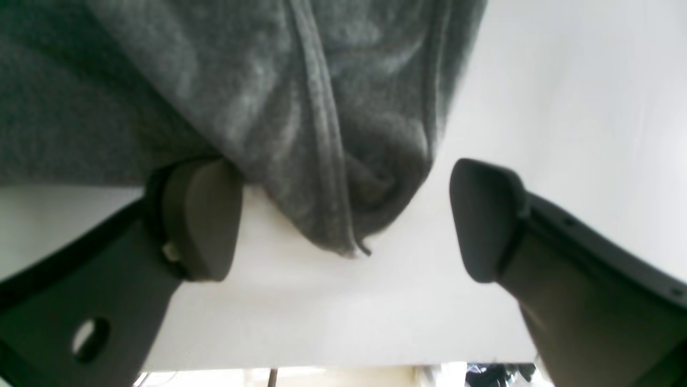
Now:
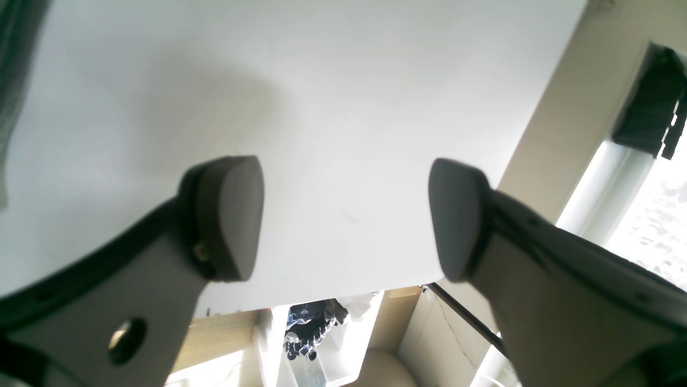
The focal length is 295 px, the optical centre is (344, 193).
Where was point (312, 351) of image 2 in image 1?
out of view
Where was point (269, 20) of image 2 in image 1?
out of view
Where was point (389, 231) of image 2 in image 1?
out of view
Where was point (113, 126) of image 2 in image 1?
[479, 123]
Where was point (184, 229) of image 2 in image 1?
on the gripper
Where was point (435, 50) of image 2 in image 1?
out of view
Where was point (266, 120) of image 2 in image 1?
[649, 97]
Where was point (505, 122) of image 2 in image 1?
out of view
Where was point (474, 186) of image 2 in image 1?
on the gripper
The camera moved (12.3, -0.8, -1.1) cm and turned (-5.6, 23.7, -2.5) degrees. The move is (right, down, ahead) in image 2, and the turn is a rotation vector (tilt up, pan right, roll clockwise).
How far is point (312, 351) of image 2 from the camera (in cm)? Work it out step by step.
In image 1: out of view, so can't triangulate
Estimated depth ≈ 109.7 cm
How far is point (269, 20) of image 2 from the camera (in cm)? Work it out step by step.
In image 1: out of view, so can't triangulate
Estimated depth ≈ 15.8 cm
